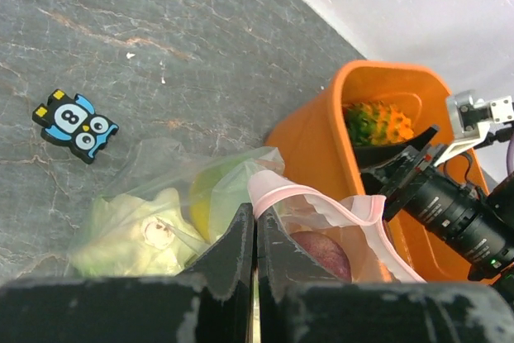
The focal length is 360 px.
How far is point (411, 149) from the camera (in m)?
0.33
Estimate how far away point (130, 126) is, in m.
0.40
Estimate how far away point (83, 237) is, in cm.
34.2
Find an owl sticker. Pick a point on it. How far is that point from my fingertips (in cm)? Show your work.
Where the fingertips would meet: at (256, 212), depth ~ 14.9 cm
Owl sticker: at (78, 129), depth ~ 35.1 cm
Forward = object depth - fingertip depth = 35.1 - 14.9 = 20.2 cm
Right of the fingertips ~ -17.8 cm
Down from the fingertips ~ -5.7 cm
Total distance = sqrt(forward**2 + right**2 + down**2) = sqrt(20.2**2 + (-17.8)**2 + (-5.7)**2) = 27.5 cm
